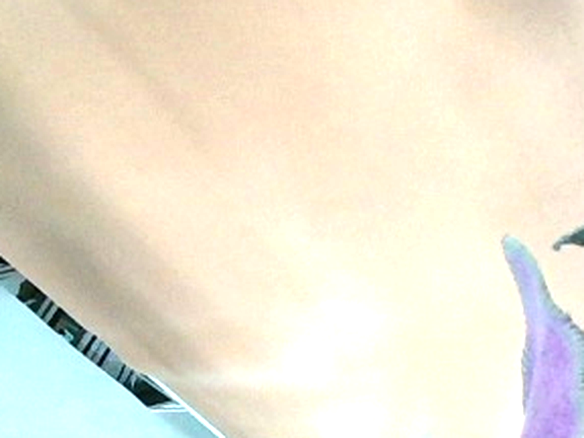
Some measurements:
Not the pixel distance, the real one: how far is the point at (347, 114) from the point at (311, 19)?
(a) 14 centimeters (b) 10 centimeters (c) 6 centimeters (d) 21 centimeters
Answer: (c) 6 centimeters
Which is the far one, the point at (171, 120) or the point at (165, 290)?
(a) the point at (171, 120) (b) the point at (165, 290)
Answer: (b) the point at (165, 290)
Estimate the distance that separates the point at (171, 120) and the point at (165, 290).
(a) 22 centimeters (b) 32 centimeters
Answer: (a) 22 centimeters
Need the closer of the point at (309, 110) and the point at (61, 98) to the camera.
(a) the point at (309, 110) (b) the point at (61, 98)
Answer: (a) the point at (309, 110)
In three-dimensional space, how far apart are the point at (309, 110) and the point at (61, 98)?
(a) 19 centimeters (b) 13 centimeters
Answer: (a) 19 centimeters
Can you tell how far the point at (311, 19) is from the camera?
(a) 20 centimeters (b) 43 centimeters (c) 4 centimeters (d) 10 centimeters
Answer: (b) 43 centimeters
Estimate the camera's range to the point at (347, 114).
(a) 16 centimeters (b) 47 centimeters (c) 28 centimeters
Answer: (b) 47 centimeters
